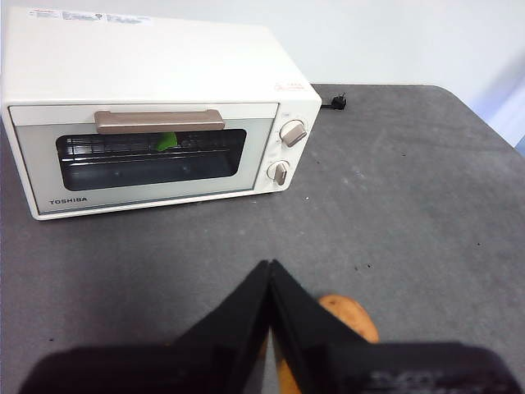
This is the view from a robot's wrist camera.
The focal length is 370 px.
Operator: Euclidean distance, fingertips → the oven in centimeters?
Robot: 33.3 centimetres
